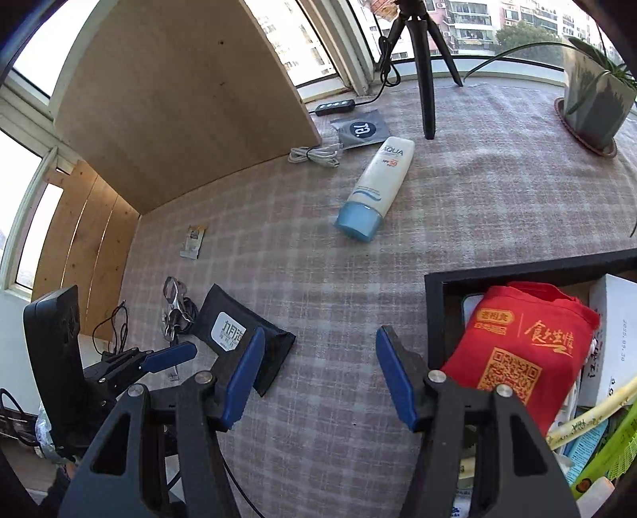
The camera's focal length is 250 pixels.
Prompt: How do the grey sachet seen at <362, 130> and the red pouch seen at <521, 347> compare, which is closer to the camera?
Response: The red pouch is closer.

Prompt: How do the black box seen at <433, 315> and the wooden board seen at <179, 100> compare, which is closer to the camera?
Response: The black box is closer.

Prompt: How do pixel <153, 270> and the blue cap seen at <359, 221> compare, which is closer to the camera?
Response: The blue cap seen at <359, 221> is closer.

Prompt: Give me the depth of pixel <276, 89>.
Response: Pixel <276, 89> sits about 23.0 cm away.

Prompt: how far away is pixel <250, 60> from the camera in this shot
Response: Roughly 19.5 cm from the viewpoint.

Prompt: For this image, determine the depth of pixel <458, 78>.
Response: 23.3 cm, roughly.

